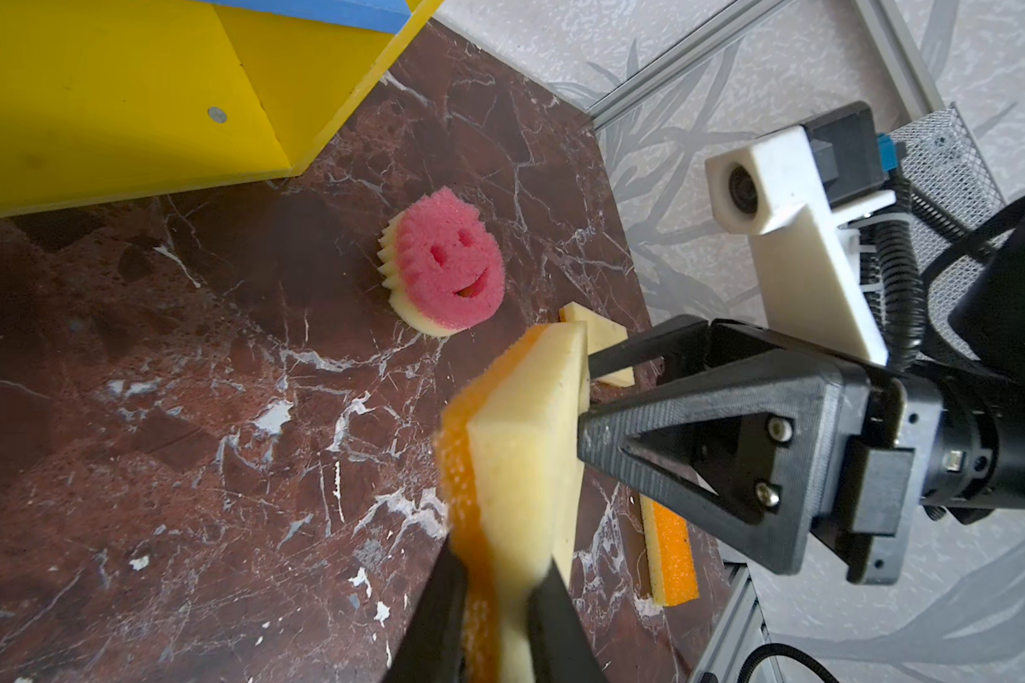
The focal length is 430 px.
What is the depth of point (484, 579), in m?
0.074
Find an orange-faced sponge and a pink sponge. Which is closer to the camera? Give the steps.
Orange-faced sponge: at (670, 554), depth ~ 46.7 cm
Pink sponge: at (439, 253), depth ~ 32.7 cm
Depths: 32.7 < 46.7
Closer to the camera: pink sponge
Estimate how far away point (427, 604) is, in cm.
7.0
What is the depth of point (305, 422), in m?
0.253
